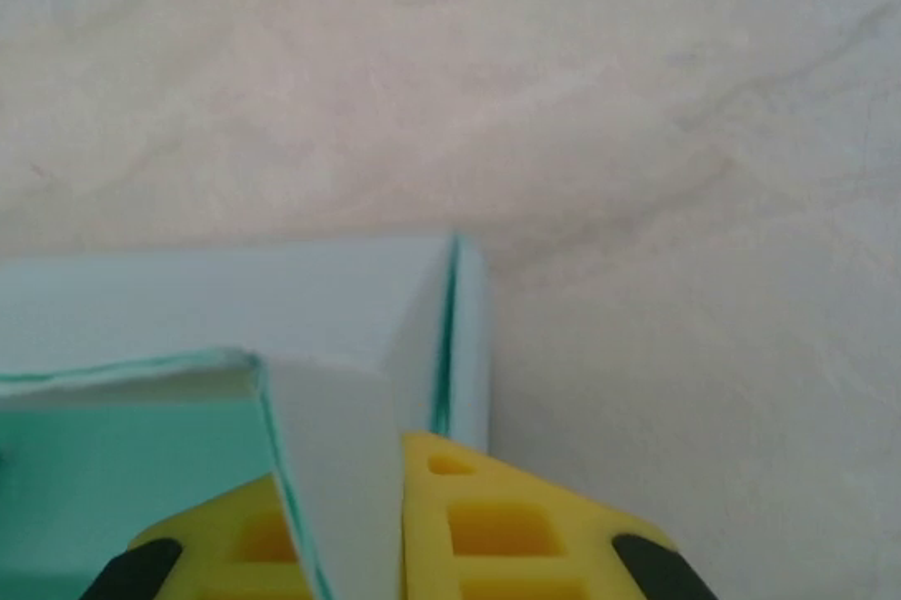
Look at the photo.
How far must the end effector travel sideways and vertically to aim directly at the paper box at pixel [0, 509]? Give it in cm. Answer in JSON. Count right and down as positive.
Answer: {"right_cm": -11.6, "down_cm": 8.8}
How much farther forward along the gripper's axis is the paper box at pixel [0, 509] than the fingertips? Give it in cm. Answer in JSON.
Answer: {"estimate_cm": 6.6}
